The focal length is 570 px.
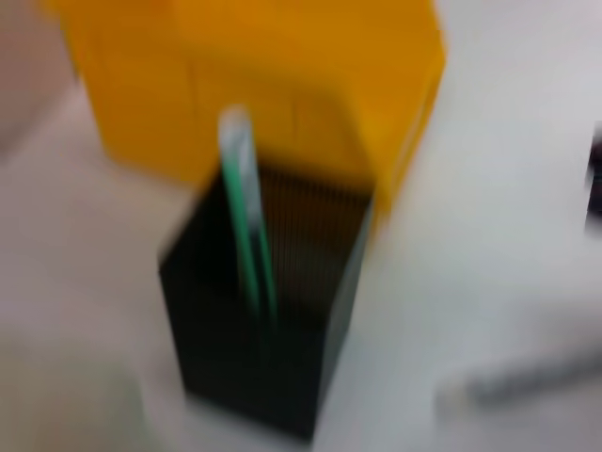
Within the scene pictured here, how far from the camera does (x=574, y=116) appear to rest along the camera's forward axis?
450 millimetres

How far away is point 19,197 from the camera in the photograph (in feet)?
1.268

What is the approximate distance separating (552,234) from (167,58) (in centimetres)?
26.3

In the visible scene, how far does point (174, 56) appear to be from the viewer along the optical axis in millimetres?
322

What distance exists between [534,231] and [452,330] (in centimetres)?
10.0

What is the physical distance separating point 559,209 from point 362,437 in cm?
21.2

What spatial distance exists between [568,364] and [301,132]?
19.3 centimetres

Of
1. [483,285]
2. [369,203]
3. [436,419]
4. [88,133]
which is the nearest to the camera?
[369,203]

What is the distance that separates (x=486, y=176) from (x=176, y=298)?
26.2 centimetres

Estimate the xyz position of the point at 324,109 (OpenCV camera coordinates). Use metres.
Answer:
(0.016, -0.064, 0.306)

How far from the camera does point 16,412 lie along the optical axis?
0.275 m

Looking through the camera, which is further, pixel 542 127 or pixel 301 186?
pixel 542 127

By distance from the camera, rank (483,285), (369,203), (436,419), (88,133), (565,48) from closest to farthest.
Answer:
(369,203) < (436,419) < (483,285) < (88,133) < (565,48)

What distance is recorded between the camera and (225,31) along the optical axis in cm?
44.6

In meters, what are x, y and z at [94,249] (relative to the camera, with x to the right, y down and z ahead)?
(-0.124, 0.013, 0.358)

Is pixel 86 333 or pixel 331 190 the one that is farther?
pixel 86 333

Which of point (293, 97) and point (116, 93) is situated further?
point (116, 93)

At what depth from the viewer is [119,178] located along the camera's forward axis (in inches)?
15.65

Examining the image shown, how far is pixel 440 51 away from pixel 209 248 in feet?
0.765

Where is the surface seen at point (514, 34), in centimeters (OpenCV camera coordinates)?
(19.4, -17.2, 51.1)

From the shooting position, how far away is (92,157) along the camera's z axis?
41.0 cm

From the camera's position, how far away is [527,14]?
0.529m

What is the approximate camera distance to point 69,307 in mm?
330
